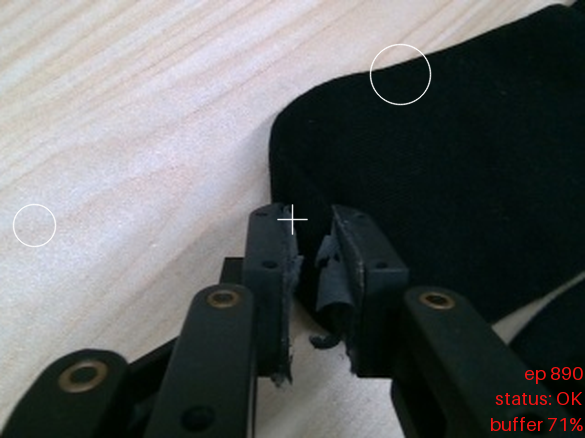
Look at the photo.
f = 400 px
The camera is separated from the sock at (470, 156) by 116 millimeters.
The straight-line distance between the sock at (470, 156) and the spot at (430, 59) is 44 millimeters.
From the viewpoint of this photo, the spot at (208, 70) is 125 millimeters away.
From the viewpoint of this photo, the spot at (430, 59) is 140 millimeters away.
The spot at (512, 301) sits 104 millimeters from the camera.
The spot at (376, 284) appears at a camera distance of 73 millimeters.
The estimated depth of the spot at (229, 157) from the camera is 119 millimeters.
